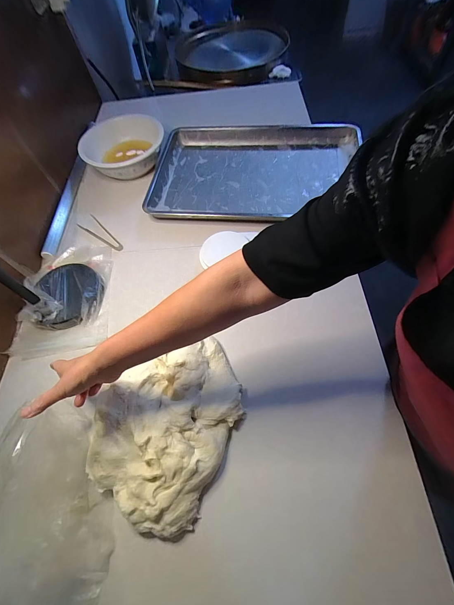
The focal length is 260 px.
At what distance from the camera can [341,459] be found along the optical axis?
18.30 inches

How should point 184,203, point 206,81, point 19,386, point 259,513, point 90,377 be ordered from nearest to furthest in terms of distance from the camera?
point 90,377 < point 259,513 < point 19,386 < point 184,203 < point 206,81

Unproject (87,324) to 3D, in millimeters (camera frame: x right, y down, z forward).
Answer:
(-329, 51, 620)

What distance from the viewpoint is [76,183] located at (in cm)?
83.5

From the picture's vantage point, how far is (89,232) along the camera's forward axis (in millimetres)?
749

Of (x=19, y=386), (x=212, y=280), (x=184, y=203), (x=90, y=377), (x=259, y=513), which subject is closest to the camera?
(x=212, y=280)

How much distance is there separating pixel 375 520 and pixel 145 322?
0.484 m

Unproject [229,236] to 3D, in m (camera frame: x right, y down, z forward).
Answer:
(0.006, -0.169, 0.670)

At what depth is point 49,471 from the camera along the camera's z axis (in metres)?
0.431

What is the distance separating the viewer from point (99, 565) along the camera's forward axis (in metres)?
0.418

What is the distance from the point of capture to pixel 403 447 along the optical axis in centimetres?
45.7

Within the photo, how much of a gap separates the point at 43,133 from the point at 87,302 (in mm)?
862

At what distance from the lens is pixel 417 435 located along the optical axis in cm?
43.5

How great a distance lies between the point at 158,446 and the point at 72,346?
322mm

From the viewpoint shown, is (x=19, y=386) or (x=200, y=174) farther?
(x=200, y=174)

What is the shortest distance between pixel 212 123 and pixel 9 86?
908mm

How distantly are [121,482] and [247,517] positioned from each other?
21.7 cm

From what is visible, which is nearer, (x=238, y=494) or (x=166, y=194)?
(x=238, y=494)

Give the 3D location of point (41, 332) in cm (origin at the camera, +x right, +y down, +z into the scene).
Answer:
(-43.0, 7.0, 61.3)

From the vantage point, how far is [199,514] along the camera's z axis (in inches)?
17.12

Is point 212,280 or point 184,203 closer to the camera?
point 212,280

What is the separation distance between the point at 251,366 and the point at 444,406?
36.2 cm

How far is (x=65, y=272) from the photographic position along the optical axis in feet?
2.196
